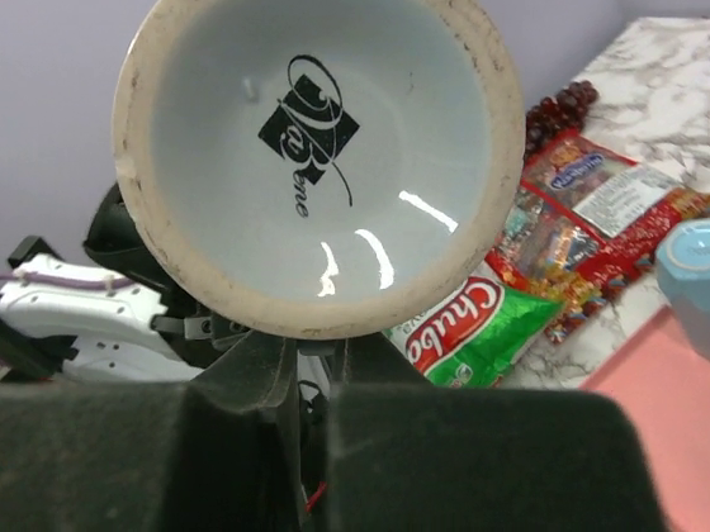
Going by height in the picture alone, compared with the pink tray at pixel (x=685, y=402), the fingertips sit higher.
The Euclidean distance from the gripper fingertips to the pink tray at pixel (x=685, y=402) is 41.1 centimetres.
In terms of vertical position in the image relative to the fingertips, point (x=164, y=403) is further down.
